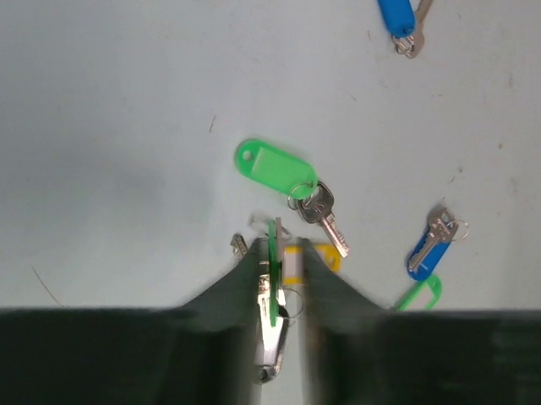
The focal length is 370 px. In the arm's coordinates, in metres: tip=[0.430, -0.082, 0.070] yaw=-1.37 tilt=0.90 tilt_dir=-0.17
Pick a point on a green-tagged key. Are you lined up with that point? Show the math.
Green-tagged key: pixel (275, 167)
Spot straight below the gripper: (239, 232)
Error right in the image ~ 0.022 m
Error up in the image ~ 0.036 m
Image right, in the arm's axes = (cos(yaw), sin(yaw)) = (cos(-1.37), sin(-1.37)) = (0.199, -0.980)
Image up, in the arm's axes = (-sin(yaw), cos(yaw)) = (0.980, 0.199)
Move = error right * image right + error up * image up = 0.022 * (0.199, -0.980) + 0.036 * (0.980, 0.199) = (0.040, -0.014) m
Target = tip + move = (0.430, -0.082) + (0.040, -0.014) = (0.470, -0.096) m
Length of the move = sqrt(0.040**2 + (-0.014)**2) = 0.042 m
Lined up (within 0.02 m)? 0.042 >= 0.02, so no
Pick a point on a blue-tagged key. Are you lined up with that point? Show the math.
Blue-tagged key: pixel (428, 247)
Spot straight below the gripper: (239, 232)
Error right in the image ~ 0.140 m
Error up in the image ~ -0.020 m
Image right, in the arm's axes = (cos(yaw), sin(yaw)) = (cos(-1.37), sin(-1.37)) = (0.199, -0.980)
Image up, in the arm's axes = (-sin(yaw), cos(yaw)) = (0.980, 0.199)
Move = error right * image right + error up * image up = 0.140 * (0.199, -0.980) + (-0.020) * (0.980, 0.199) = (0.008, -0.141) m
Target = tip + move = (0.430, -0.082) + (0.008, -0.141) = (0.438, -0.223) m
Length of the move = sqrt(0.008**2 + (-0.141)**2) = 0.141 m
Lined up (within 0.02 m)? 0.141 >= 0.02, so no
